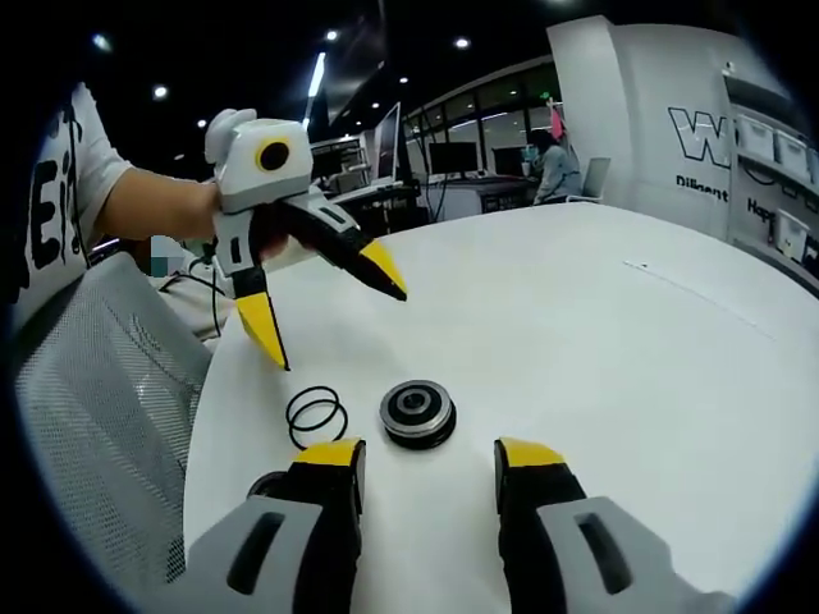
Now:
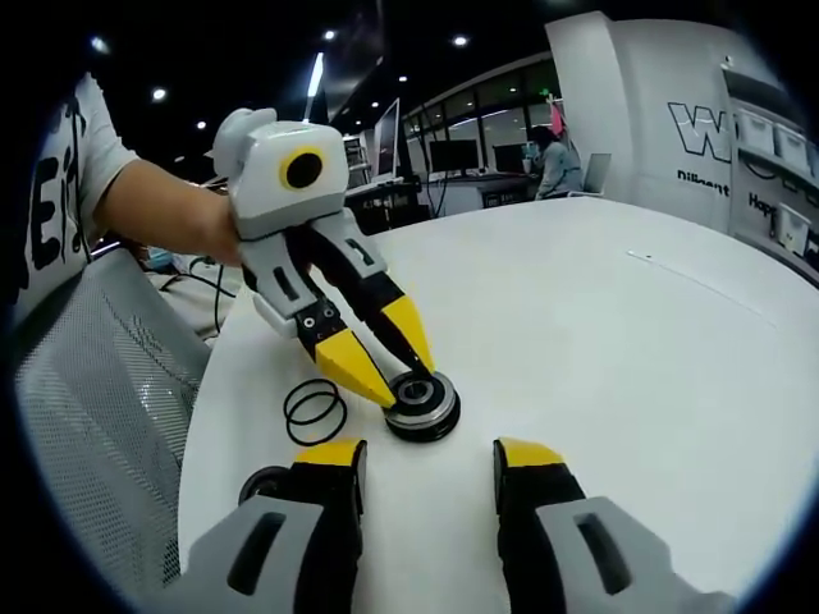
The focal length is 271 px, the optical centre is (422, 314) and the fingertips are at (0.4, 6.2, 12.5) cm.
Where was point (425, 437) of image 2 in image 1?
[423, 444]
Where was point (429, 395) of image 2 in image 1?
[426, 406]
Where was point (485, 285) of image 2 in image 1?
[482, 293]
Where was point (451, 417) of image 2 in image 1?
[447, 426]
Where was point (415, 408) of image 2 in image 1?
[413, 418]
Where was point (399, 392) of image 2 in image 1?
[398, 401]
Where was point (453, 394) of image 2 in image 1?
[449, 404]
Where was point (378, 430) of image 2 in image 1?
[377, 437]
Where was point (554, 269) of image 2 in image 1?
[551, 277]
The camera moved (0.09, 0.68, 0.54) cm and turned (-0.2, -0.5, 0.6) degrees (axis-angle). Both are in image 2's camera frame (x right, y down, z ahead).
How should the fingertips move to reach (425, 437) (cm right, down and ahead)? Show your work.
Match in image 1: (423, 444)
Lens distortion: small
Corrected for the turn = (423, 444) rotated by (0.2, 0.5, -0.6) degrees = (427, 443)
Disparity in y = 443 − 437 = 6 px, too small to triangulate
Estimated depth ≈ 13.2 cm
Right of the camera ≈ 0.2 cm
Down from the camera ≈ 6.4 cm
From the fingertips = (right, down, depth) − fingertips = (0.2, 6.4, 13.2) − (0.4, 6.2, 12.5) = (-0.2, 0.2, 0.7) cm
Between the fingers? maybe
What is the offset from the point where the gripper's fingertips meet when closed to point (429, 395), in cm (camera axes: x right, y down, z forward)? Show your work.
Match in image 1: (426, 406)
Lens distortion: small
Corrected for the turn = (426, 406) rotated by (0.2, 0.5, -0.6) degrees = (429, 405)
Disparity in y = 405 − 395 = 10 px
Pixels from centre = 405 − 314 = 91 px
Depth = (focal length × move down − pixels from centre × move ahead) / disparity = (271 × 0.68 − 91 × 0.54) / 10 = (184.28 − 49.14) / 10 = 135.14 / 10 = 13.5 cm
Right of the camera ≈ 0.3 cm
Down from the camera ≈ 4.2 cm
From the fingertips = (right, down, depth) − fingertips = (0.3, 4.2, 13.5) − (0.4, 6.2, 12.5) = (-0.1, -2.0, 1.0) cm
Between the fingers? no
